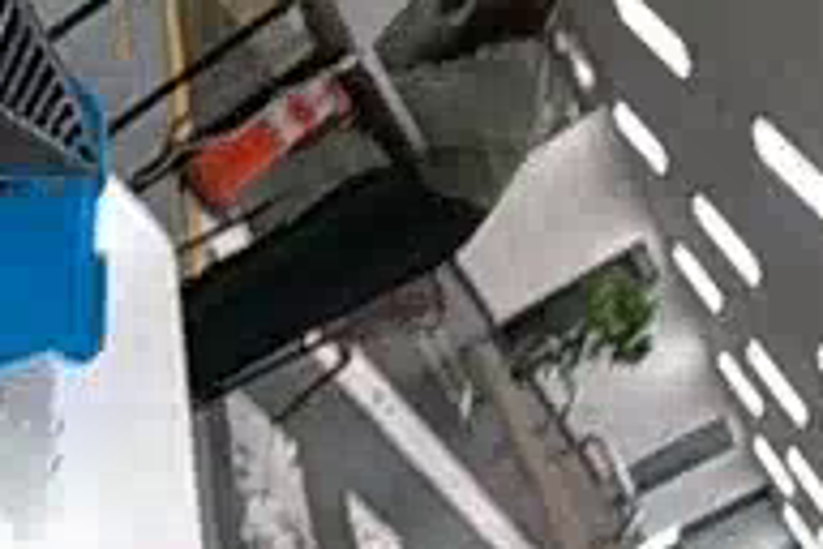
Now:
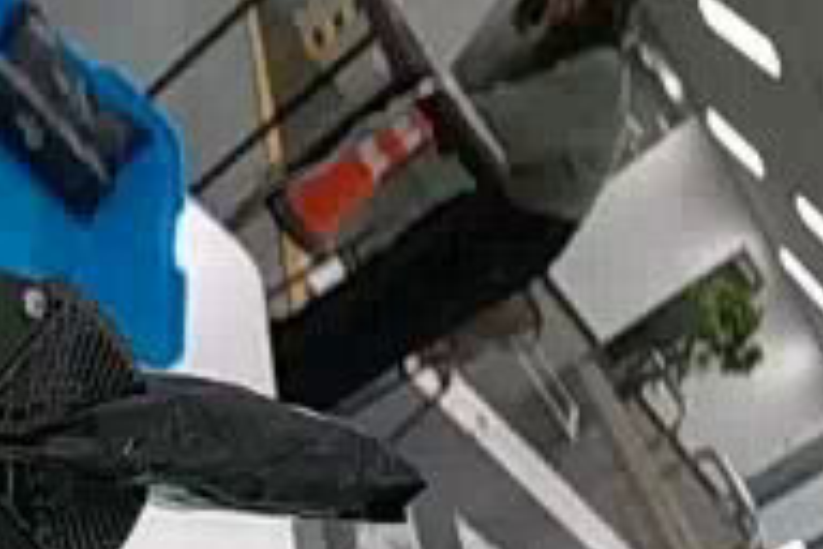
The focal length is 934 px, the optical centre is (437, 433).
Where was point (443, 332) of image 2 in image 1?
[346, 309]
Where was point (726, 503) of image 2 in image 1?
[607, 489]
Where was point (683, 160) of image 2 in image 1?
[589, 148]
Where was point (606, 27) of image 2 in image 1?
[529, 23]
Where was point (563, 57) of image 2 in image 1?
[484, 43]
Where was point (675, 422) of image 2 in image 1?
[564, 407]
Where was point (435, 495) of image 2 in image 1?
[326, 469]
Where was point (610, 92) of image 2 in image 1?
[529, 84]
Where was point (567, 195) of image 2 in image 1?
[479, 183]
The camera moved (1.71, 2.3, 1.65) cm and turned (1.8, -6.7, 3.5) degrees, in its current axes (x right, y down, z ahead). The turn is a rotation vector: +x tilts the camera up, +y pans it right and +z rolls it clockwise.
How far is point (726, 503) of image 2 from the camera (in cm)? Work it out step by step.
In image 1: (607, 489)
Lens distortion: small
Without the rotation = (607, 489) rotated by (-1.8, 6.7, -3.5) degrees = (727, 506)
Shift in y = 506 - 503 = 3 px, too small to triangulate
Depth ≈ 749.7 cm
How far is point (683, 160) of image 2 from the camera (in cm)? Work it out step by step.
In image 1: (589, 148)
Lens distortion: small
Without the rotation = (589, 148) rotated by (-1.8, 6.7, -3.5) degrees = (684, 161)
Shift in x = 684 - 683 = 1 px, too small to triangulate
Depth ≈ 721.3 cm
